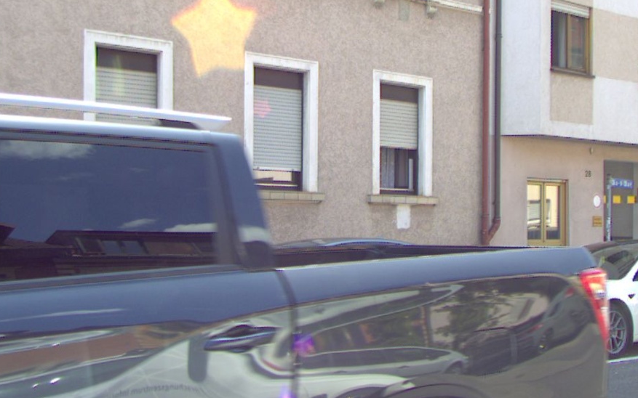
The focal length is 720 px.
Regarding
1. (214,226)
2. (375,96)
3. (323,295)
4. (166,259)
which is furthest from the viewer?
(375,96)

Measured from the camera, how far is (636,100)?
15.1 metres

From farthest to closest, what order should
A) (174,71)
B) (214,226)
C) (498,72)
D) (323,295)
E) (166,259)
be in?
1. (498,72)
2. (174,71)
3. (214,226)
4. (323,295)
5. (166,259)

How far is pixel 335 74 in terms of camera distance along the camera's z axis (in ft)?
37.7

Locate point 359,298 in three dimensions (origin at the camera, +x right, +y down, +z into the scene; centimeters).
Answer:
(13, 34, 251)

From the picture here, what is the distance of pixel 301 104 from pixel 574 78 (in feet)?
19.3

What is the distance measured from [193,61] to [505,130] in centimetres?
620

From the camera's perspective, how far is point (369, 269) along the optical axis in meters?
2.59

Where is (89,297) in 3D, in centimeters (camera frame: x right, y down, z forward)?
(-68, 28, 206)

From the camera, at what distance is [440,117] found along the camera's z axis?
1275 centimetres

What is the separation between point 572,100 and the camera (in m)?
13.9

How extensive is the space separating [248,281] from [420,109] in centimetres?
1052

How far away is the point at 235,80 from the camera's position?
34.4 feet

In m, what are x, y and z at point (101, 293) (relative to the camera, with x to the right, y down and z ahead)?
(-0.68, 0.29, 2.20)

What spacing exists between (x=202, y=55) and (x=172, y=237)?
8.35 metres

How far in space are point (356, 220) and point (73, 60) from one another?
7.57 metres

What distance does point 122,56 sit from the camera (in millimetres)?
9730

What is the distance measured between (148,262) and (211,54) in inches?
336

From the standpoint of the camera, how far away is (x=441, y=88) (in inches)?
503

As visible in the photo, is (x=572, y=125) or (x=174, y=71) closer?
(x=174, y=71)

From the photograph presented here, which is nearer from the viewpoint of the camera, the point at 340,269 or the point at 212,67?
the point at 340,269

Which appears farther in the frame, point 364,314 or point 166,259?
point 364,314

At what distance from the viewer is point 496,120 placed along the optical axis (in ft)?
44.1
